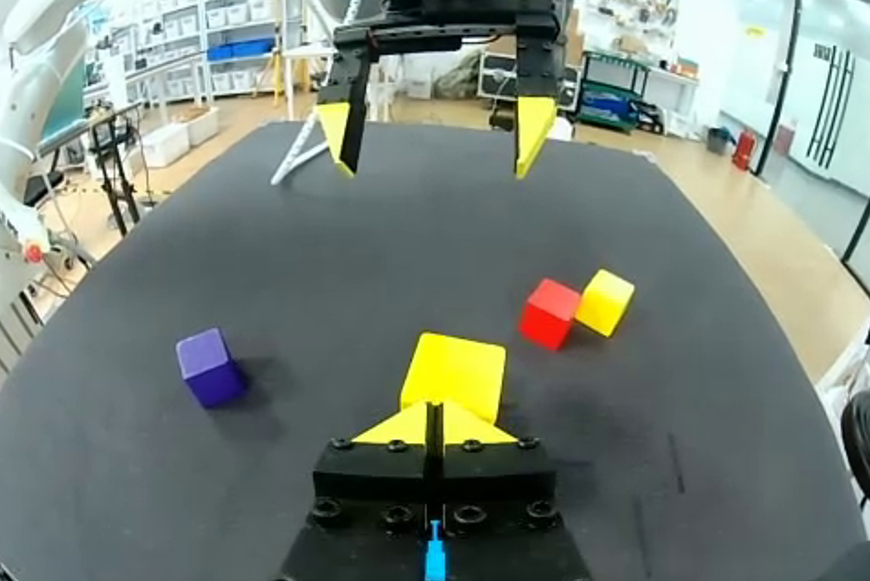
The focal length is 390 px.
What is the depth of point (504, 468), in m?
0.07
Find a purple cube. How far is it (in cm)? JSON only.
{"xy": [211, 372], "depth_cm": 17.5}
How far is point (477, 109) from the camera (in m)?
3.50
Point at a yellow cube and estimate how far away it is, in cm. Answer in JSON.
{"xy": [607, 295], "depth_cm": 25.1}
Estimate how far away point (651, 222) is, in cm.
40.0
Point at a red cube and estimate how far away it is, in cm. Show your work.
Location: (550, 312)
Opposite edges: (535, 341), (563, 286)
Span in the image = √((563 − 535)² + (341 − 286)²) = 62 px
True span ≈ 4.1 cm
Distance = focal length × true span ÷ span in the image = 390 × 4.1 ÷ 62 = 25.8 cm
